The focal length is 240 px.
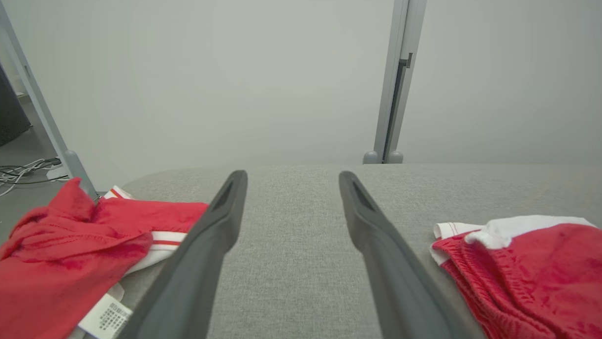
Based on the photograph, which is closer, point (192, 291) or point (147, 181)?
point (192, 291)

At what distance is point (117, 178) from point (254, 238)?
77.6 centimetres

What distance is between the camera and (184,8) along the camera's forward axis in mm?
525

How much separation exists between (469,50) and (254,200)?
23.45 inches

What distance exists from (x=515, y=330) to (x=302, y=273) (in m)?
0.148

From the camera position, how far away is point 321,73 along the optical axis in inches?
23.03

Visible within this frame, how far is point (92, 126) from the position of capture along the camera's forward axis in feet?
2.265

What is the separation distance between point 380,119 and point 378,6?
263 millimetres

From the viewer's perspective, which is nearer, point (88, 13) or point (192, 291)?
point (192, 291)

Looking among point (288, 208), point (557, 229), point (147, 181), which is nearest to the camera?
point (557, 229)

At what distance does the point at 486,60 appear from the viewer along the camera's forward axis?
546 mm

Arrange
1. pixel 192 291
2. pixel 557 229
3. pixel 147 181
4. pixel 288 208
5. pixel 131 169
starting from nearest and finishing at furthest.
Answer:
1. pixel 192 291
2. pixel 557 229
3. pixel 288 208
4. pixel 147 181
5. pixel 131 169

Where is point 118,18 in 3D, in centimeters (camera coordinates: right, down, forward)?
(-43.3, -35.8, 53.9)

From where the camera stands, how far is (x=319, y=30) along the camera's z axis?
1.762ft

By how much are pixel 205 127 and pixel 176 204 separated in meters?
0.477

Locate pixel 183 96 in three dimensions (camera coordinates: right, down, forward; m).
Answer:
(-0.314, -0.195, 0.632)

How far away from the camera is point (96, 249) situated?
0.181 meters

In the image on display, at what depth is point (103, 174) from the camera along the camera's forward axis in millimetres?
782

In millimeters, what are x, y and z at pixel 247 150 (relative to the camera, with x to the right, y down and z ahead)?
(-156, -57, 707)

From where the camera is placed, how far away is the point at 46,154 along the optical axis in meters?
1.172

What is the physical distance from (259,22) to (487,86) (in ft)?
1.884

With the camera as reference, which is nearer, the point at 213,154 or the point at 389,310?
the point at 389,310

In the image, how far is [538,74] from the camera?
1.809 ft
